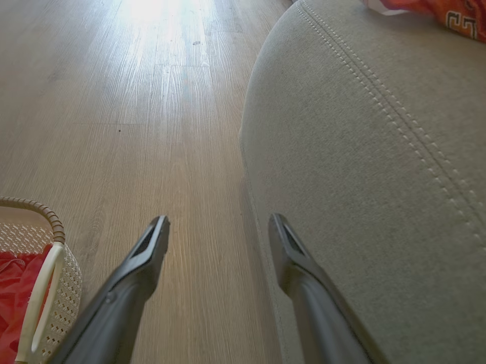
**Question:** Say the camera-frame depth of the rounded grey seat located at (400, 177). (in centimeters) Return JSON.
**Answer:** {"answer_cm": 15.3}

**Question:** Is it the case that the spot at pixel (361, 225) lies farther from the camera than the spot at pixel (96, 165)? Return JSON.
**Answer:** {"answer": false}

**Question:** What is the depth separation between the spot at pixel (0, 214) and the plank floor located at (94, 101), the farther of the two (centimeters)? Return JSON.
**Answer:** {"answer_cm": 34.4}

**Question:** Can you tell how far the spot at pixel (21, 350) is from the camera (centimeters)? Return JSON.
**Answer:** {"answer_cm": 18.4}

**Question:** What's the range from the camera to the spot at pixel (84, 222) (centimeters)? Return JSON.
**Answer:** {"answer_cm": 42.0}

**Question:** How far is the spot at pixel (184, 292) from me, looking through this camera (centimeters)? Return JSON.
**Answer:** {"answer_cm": 38.2}

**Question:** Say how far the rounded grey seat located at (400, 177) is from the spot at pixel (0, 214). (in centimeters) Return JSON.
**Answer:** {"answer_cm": 41.8}

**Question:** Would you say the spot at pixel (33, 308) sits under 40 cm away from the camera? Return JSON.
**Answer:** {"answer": true}

